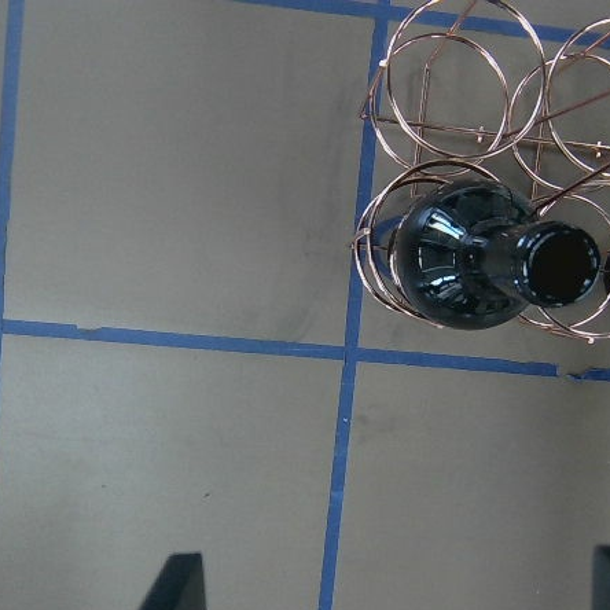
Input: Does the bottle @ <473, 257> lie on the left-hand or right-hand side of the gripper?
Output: right
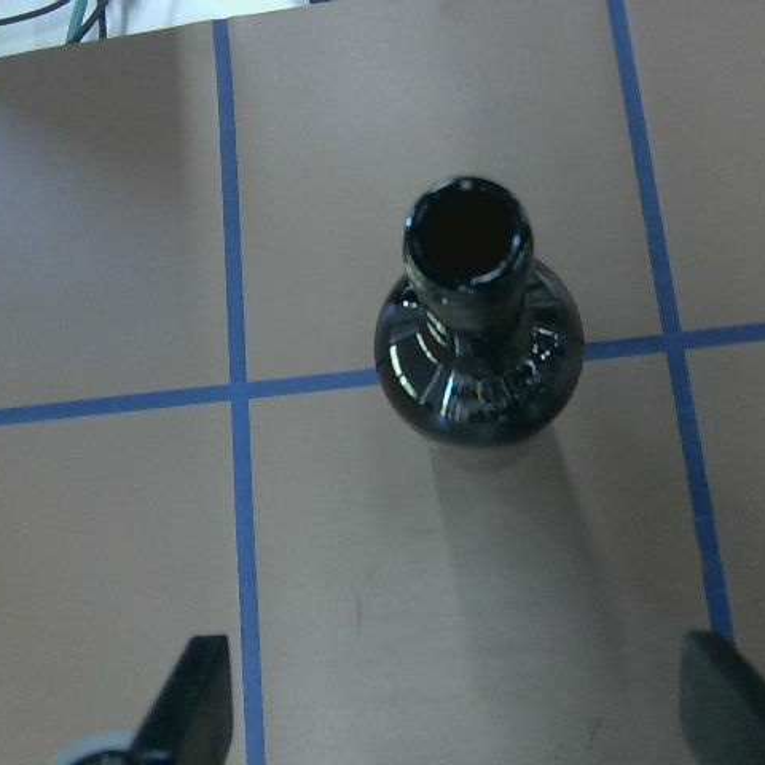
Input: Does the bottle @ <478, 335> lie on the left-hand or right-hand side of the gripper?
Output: right
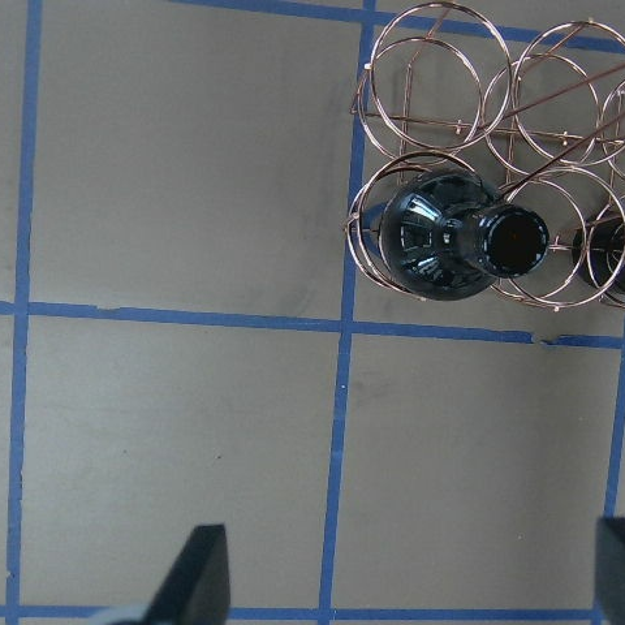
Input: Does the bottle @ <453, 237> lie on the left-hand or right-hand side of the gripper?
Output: right
